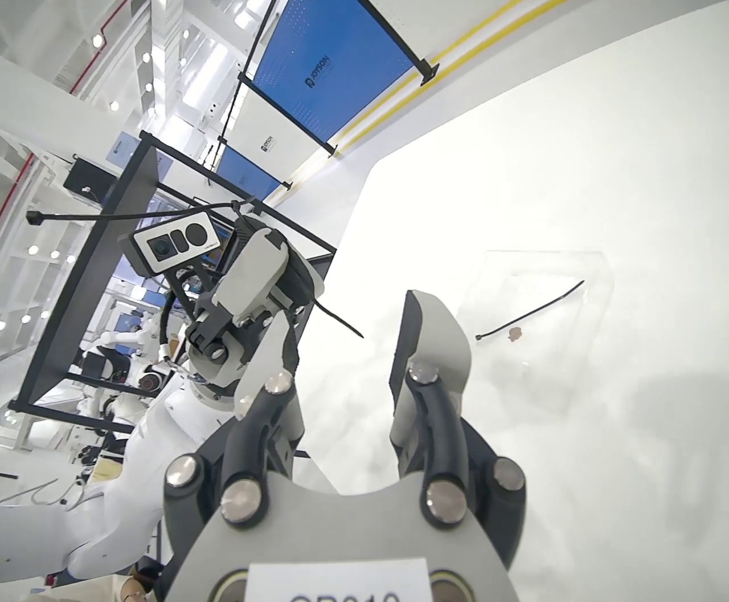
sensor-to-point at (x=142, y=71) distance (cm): 350.5
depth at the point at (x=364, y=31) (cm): 188.3
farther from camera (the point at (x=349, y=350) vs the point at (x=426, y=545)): point at (x=349, y=350)
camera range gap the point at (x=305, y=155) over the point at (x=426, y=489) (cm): 342.4
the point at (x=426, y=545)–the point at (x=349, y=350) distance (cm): 38.7
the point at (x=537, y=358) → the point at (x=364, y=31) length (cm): 276.1
